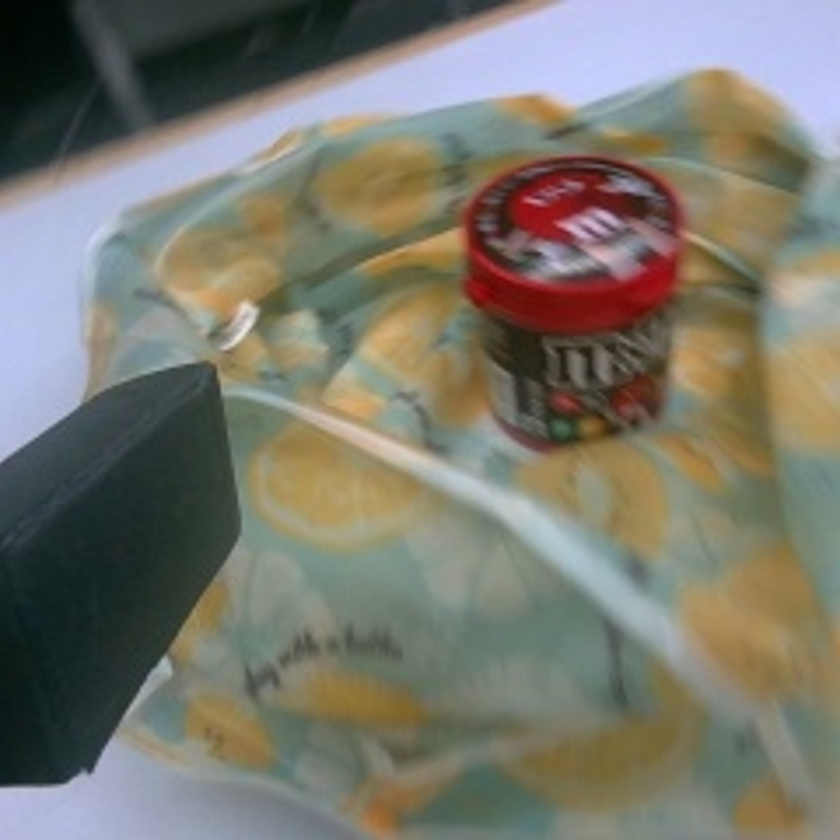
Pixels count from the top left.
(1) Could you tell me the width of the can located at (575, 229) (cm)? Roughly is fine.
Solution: 5 cm
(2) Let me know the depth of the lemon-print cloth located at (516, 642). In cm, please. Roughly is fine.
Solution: 16 cm
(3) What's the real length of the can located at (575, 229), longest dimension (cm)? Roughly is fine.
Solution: 8 cm
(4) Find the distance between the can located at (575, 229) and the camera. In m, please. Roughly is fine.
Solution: 0.21 m
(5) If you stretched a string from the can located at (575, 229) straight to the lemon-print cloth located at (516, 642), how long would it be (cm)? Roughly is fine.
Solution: 11 cm
